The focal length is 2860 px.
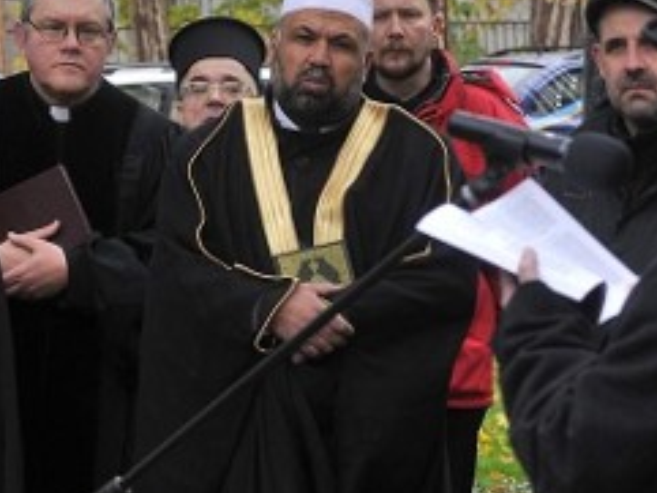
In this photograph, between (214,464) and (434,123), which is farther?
(434,123)

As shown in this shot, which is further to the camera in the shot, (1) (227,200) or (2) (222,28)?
(2) (222,28)

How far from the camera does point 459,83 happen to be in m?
8.93

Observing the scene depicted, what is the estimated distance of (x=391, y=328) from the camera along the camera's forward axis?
23.6 feet

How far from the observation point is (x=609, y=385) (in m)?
4.45

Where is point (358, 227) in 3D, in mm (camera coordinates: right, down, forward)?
(77, -49, 7369)

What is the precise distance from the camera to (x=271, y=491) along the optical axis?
7.20 meters

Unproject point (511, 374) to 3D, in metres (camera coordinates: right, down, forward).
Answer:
(0.30, 0.21, 4.69)

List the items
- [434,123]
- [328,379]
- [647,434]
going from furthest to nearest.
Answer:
1. [434,123]
2. [328,379]
3. [647,434]

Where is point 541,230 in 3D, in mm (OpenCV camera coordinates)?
(352, -27, 4735)

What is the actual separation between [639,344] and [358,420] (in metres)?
2.82

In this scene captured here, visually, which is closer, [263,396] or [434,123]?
[263,396]

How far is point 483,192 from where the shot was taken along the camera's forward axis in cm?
491

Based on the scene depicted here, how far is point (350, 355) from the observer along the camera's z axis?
23.7 feet

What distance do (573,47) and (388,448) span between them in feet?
72.9

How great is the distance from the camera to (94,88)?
8.35 meters

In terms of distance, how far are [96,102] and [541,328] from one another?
3.89m

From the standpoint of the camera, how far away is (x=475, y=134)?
194 inches

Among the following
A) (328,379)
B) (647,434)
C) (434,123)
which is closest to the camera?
(647,434)

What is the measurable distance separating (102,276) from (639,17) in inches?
76.3

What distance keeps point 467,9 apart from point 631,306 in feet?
107

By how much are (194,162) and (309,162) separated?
1.00 feet

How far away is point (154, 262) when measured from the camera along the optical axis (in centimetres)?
753
